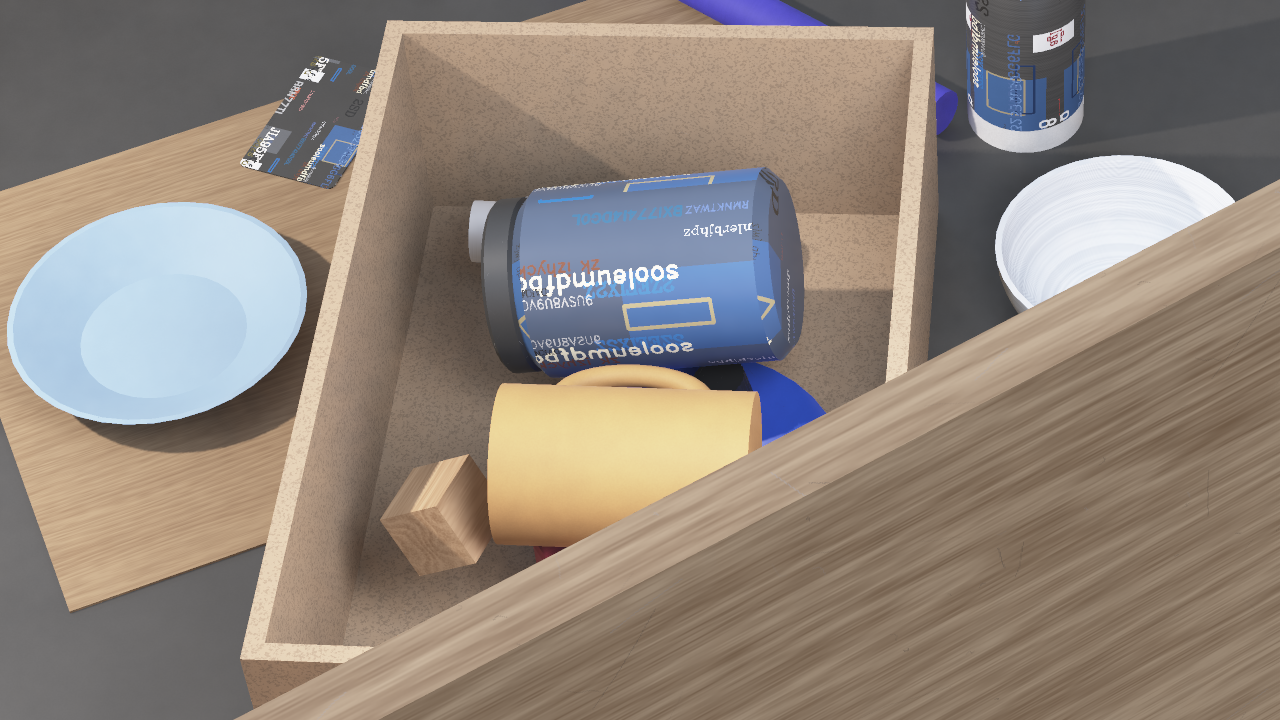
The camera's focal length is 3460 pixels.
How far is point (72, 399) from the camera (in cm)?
164.2
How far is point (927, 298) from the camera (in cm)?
162.1
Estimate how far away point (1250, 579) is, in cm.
101.3
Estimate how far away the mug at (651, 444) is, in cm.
146.9
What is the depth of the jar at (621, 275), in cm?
159.5
